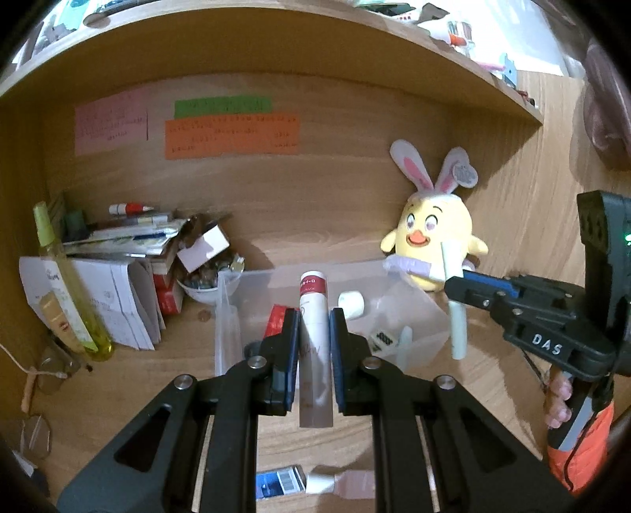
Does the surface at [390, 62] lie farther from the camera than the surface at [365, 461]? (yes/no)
Yes.
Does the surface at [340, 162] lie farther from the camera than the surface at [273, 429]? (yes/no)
Yes.
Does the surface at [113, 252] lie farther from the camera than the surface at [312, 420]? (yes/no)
Yes.
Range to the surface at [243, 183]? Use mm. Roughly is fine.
357 mm.
